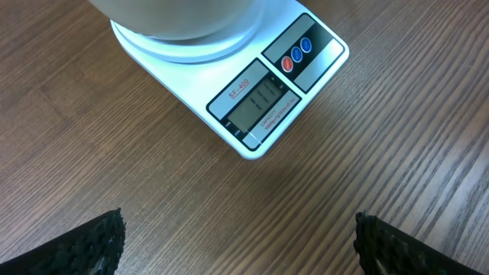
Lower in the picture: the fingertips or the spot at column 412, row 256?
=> The spot at column 412, row 256
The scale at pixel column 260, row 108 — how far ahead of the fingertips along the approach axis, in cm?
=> Roughly 13 centimetres
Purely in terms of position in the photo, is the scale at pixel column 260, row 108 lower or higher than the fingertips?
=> Higher
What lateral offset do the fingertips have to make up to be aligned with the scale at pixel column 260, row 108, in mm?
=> 13 millimetres right
